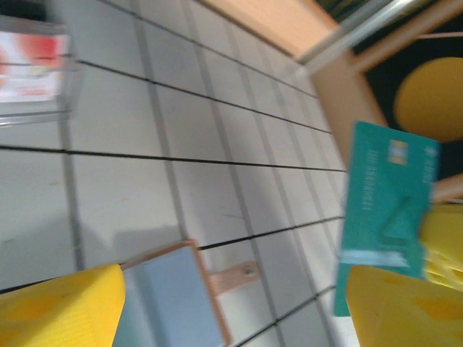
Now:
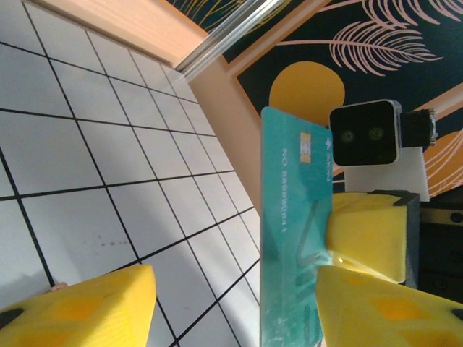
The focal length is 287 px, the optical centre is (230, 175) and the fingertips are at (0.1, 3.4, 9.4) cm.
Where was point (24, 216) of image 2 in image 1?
[167, 176]
